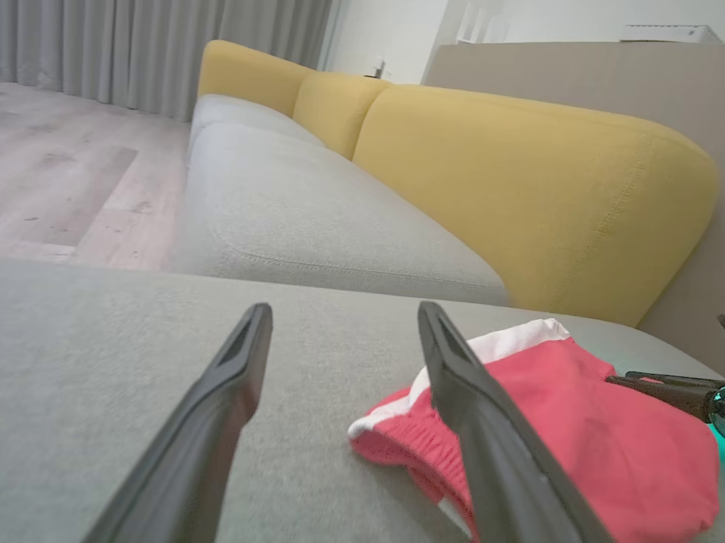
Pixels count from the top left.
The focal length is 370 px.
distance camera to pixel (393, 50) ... 80.6 inches
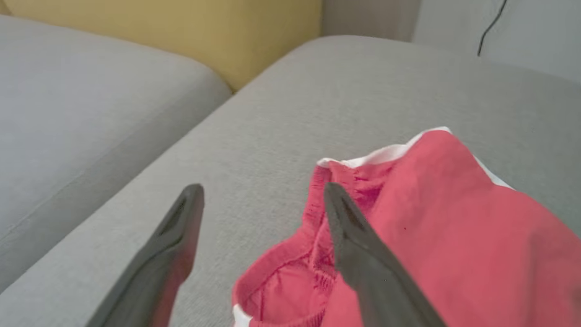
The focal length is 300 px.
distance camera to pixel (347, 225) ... 3.4 inches
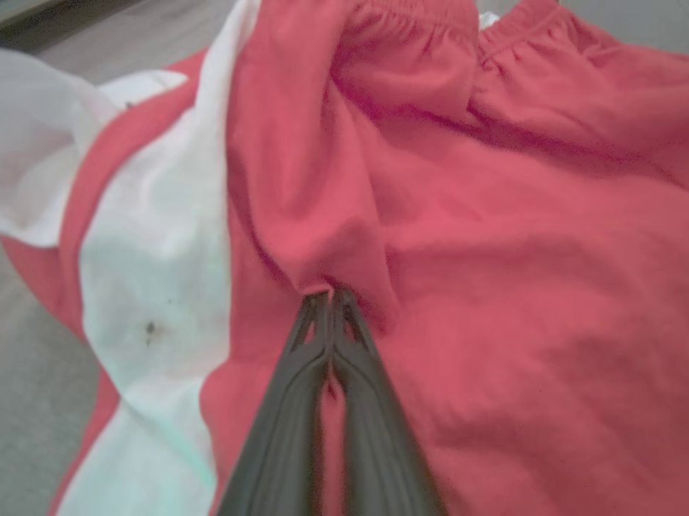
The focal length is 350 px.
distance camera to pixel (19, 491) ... 3.5 inches
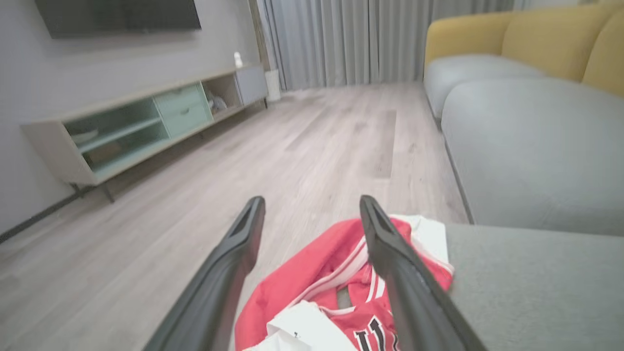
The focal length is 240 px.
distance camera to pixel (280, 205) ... 44.8 inches
